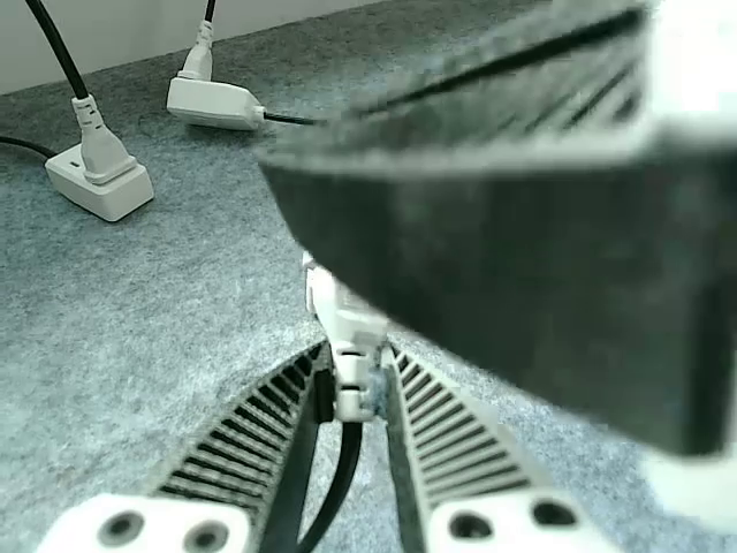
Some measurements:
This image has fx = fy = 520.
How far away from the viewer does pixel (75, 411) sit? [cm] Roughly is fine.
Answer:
Around 19cm.
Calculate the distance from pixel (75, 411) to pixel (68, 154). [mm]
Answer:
Around 148mm.
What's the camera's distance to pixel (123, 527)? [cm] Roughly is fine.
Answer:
Around 7cm.
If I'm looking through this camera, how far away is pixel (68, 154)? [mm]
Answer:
Around 274mm.
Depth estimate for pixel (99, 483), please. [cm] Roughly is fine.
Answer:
Around 18cm.
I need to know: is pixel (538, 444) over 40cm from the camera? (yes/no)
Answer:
No.
